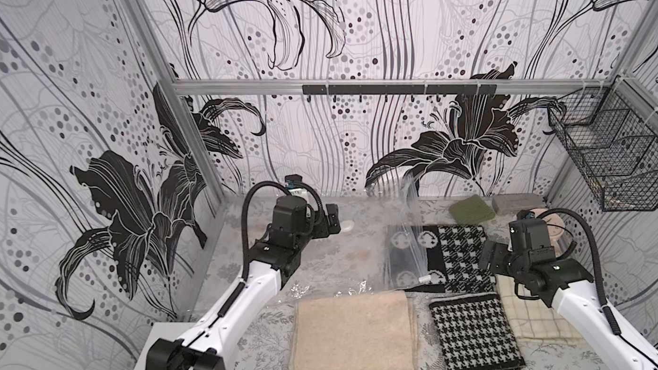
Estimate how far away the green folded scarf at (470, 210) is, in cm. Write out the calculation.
Actual span ≈ 14.5 cm
Edge pixels: (449, 213), (491, 206)
Span in the image = √((491 - 449)² + (213 - 206)²) = 43 px
Focal length ≈ 350 px
Depth = focal length × actual span / span in the image = 350 × 14.5 / 43 = 118.0 cm
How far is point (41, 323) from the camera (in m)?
0.591
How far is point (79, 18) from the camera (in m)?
0.653
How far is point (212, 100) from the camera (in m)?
0.983
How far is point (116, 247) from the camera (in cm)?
75.7
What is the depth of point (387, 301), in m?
0.933
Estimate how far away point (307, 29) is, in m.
0.841
